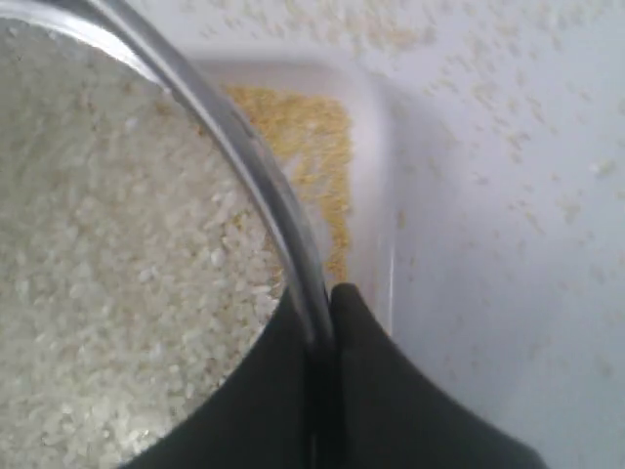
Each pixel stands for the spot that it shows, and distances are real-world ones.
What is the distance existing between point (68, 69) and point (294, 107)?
0.253 ft

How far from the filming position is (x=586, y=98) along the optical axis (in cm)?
17.6

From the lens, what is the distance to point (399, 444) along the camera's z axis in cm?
6.4

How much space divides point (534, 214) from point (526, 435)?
3.34 inches

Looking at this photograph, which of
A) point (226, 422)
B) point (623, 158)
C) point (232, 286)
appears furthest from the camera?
point (623, 158)

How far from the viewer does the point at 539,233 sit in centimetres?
18.1

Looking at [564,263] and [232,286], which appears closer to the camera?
[232,286]

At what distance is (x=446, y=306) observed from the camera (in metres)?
0.186

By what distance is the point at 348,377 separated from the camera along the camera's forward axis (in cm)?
8.0

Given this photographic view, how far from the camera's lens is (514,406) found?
18.6 cm

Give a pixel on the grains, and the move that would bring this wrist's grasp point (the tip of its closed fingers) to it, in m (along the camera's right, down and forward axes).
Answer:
(117,275), offset (-0.053, -0.015, 0.014)

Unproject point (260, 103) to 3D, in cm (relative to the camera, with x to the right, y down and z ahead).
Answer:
(-1.9, -4.2, 18.2)

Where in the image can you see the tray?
(366, 175)

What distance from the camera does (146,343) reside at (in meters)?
0.133

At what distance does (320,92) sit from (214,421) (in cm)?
13.5

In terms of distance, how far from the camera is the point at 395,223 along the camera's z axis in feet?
0.599

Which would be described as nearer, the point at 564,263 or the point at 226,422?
the point at 226,422

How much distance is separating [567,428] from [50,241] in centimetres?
19.2

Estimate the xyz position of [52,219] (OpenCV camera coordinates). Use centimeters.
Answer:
(-7.2, 0.2, 13.4)
